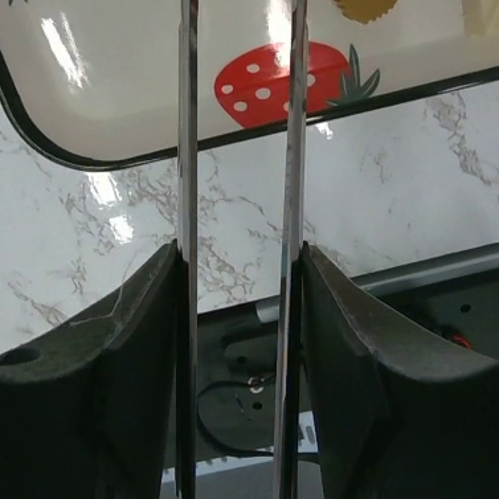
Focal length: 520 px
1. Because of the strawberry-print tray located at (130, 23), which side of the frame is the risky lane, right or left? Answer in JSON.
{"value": "left"}
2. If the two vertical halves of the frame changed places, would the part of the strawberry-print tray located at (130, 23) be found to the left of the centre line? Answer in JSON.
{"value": "no"}
